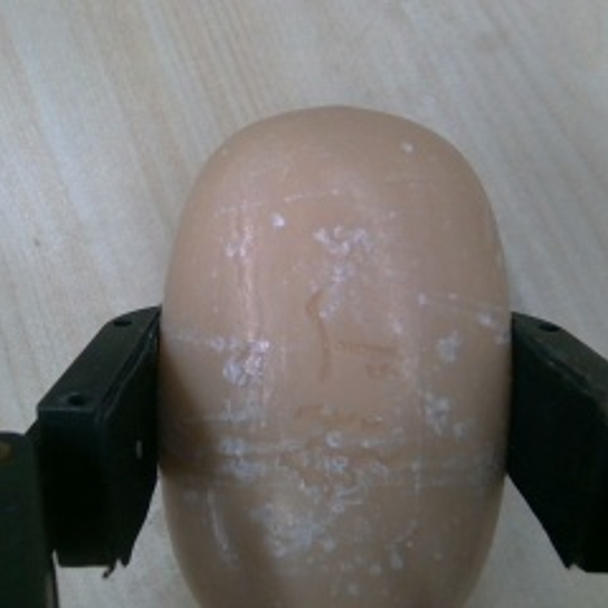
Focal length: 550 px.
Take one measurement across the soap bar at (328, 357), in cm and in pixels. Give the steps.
True span ≈ 5.0 cm
Opposite edges: (160, 357), (507, 357)
Span in the image = 507 - 160 = 347 px
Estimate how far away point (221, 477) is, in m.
0.07
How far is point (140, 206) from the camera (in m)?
0.13
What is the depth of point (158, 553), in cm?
12.8
